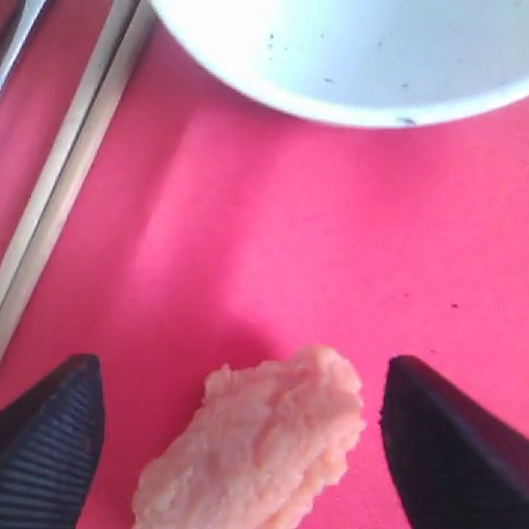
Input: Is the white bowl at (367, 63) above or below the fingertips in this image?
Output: above
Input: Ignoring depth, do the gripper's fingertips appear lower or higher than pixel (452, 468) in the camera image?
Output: higher
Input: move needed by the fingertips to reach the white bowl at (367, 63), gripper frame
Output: right by 38 millimetres; up by 67 millimetres; forward by 77 millimetres
